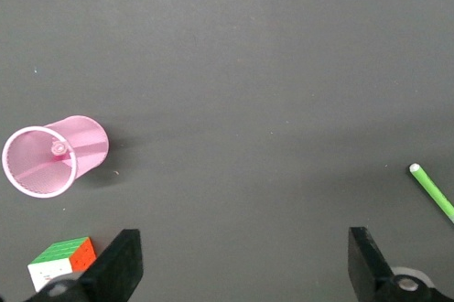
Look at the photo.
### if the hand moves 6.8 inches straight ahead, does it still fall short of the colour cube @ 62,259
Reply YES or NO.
YES

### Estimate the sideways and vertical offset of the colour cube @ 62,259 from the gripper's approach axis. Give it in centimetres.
27.3 centimetres left and 16.2 centimetres down

